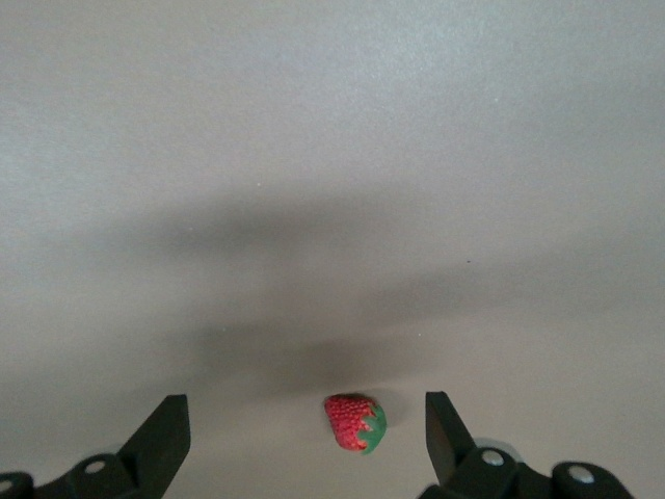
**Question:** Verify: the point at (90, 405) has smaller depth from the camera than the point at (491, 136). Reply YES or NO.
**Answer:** NO.

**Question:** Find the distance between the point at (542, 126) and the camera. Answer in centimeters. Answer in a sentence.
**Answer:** Relative to the camera, the point at (542, 126) sits at a depth of 20.5cm.

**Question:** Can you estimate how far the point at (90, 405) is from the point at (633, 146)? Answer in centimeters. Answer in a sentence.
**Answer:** The distance separating the point at (633, 146) and the point at (90, 405) is roughly 35.1cm.

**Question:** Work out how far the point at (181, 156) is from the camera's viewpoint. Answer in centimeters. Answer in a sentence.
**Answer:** Relative to the camera, the point at (181, 156) sits at a depth of 21.1cm.

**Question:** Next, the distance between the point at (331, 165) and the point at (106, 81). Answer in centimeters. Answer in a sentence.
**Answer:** The actual distance between the point at (331, 165) and the point at (106, 81) is close to 12.1cm.

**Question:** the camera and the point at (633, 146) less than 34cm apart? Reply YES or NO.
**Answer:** YES.

